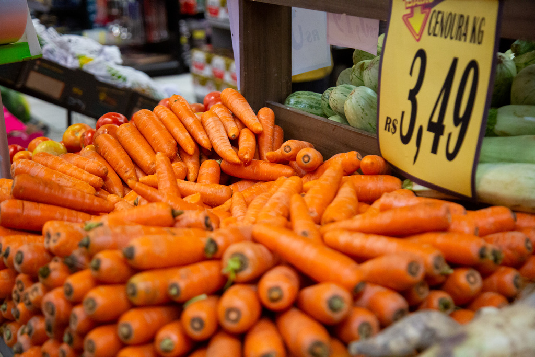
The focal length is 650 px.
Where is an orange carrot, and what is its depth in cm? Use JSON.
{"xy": [398, 221], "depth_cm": 80.5}
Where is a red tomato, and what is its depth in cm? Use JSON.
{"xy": [111, 119], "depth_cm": 129.7}
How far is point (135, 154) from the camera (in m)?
1.089
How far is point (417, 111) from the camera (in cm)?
86.5
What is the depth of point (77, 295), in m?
0.757
